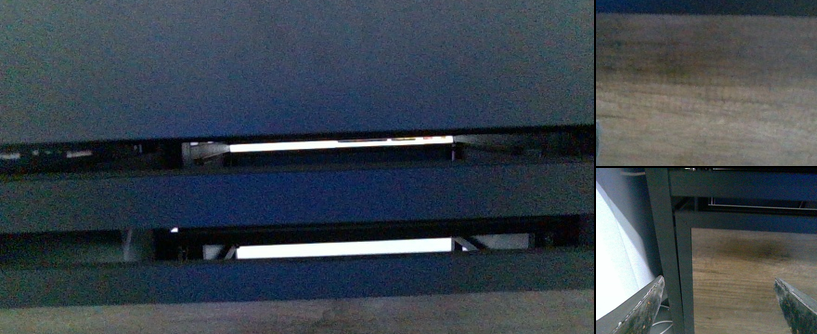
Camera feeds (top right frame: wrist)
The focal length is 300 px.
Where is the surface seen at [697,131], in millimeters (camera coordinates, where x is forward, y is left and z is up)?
(255, 8, -40)

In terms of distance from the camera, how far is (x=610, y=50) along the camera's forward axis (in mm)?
218

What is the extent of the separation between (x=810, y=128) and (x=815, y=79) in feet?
0.154

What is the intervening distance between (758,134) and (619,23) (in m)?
0.142

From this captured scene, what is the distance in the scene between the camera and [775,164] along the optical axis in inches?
10.74

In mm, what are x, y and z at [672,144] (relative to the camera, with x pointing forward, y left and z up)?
(265, 30, -53)

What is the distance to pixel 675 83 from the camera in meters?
0.231

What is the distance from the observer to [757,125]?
24.9 cm

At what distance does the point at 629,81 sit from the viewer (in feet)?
0.760

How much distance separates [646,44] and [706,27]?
45 mm

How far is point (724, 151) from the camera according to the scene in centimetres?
26.7

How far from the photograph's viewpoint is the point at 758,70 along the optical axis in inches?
8.75

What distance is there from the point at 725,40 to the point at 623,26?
72mm

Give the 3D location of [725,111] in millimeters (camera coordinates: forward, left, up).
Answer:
(243, -15, -23)

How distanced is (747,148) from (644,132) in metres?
0.090

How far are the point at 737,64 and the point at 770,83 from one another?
0.100 ft

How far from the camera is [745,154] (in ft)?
0.879

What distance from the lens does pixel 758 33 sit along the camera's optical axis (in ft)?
0.678
